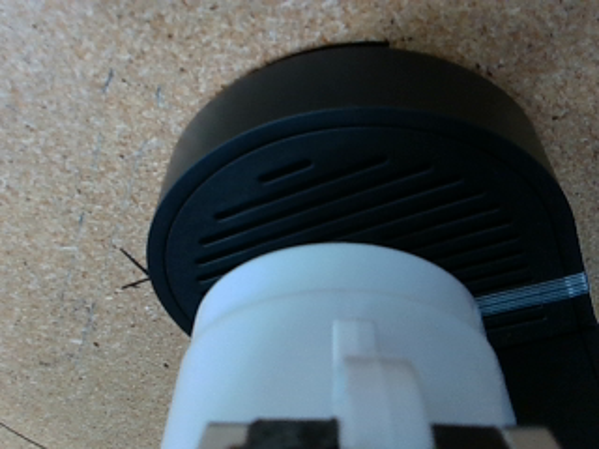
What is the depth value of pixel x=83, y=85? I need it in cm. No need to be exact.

16

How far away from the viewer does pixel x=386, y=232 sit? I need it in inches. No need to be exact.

6

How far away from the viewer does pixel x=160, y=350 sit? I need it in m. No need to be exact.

0.25

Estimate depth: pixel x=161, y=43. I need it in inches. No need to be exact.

6

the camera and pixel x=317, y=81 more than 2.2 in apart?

yes

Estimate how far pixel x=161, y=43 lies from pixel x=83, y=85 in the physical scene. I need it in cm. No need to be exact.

3

